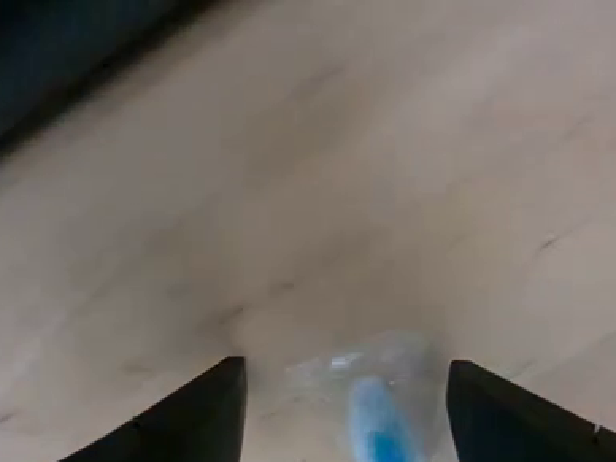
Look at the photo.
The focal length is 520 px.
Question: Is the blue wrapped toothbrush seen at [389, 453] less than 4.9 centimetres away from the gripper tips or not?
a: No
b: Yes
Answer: b

